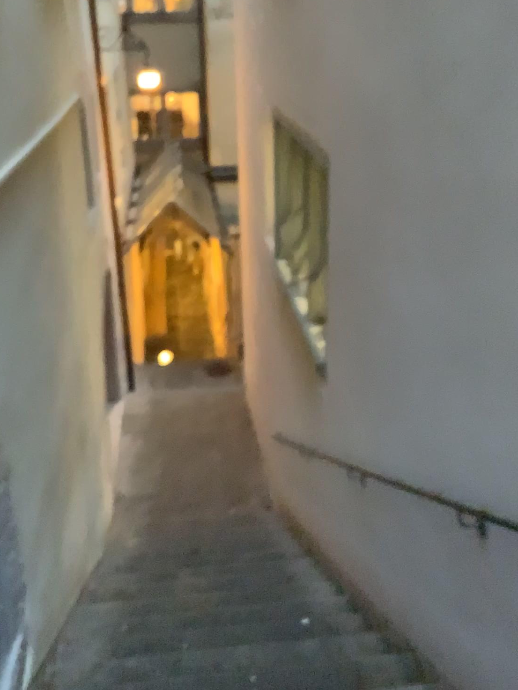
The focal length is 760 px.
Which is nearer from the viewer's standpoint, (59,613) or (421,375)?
(421,375)

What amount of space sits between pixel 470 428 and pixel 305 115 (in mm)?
2827

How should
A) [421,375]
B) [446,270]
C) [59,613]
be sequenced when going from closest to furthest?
[446,270]
[421,375]
[59,613]

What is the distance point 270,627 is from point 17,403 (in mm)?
1765

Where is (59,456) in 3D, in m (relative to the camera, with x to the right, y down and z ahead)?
(-1.07, 0.60, 4.12)

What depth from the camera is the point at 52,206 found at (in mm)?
4214

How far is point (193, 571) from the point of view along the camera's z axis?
5.07 meters

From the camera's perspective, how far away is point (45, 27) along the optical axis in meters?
4.25

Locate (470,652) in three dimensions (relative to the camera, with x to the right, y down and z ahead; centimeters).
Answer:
(70, 102, 261)

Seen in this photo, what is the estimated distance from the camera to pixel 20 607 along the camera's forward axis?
308 cm

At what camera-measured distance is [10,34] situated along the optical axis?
332 cm

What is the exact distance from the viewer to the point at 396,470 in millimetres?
3397

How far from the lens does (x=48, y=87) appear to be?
13.9ft

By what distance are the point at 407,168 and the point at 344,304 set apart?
3.89ft

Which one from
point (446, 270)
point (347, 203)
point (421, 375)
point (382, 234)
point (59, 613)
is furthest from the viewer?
point (59, 613)

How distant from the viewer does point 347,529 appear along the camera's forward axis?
14.3ft

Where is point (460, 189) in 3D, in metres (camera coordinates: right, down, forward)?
(0.64, -0.49, 2.40)

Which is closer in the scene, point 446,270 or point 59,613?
point 446,270

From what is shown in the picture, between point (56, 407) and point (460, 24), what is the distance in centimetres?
281

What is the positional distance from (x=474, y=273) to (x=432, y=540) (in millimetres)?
1153

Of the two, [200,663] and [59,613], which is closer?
[200,663]

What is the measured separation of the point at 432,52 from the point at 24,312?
1.96 metres

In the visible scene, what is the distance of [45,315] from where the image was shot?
3881 mm
